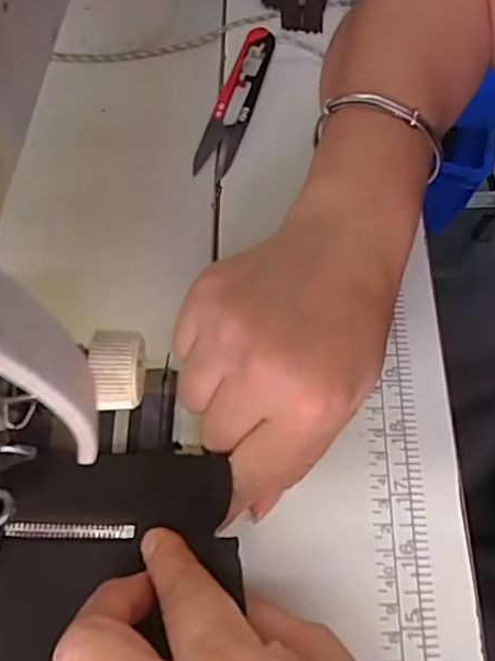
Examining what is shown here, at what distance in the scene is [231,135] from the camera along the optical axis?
340 millimetres

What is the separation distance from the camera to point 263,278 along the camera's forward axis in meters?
0.241

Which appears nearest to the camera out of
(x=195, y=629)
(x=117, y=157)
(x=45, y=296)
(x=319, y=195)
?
(x=195, y=629)

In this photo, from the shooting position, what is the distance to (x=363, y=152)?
266mm

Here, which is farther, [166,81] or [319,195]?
[166,81]

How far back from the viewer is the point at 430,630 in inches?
10.33

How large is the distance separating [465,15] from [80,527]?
310 millimetres

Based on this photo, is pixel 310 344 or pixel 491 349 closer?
pixel 310 344

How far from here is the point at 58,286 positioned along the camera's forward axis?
308 mm

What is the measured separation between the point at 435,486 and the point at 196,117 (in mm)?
229

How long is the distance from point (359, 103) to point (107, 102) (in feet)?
0.487

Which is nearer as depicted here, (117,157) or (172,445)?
(172,445)

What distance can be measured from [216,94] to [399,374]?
19.2cm

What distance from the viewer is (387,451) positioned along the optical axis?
0.285 m

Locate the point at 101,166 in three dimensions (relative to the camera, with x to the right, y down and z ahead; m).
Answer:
(-0.079, -0.089, 0.336)

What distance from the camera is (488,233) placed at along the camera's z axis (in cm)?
111.4

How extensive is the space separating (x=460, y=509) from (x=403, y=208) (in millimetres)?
135

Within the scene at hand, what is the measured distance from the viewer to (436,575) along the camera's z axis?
26.9cm

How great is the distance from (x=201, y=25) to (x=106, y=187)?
12.1cm

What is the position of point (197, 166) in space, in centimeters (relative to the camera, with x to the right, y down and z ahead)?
(-2.7, -9.0, 33.4)

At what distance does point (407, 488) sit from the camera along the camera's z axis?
280mm

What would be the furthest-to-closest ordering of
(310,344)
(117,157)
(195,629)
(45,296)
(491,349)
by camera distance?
(491,349) → (117,157) → (45,296) → (310,344) → (195,629)

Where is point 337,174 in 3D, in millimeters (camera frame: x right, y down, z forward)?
(39, -69, 264)
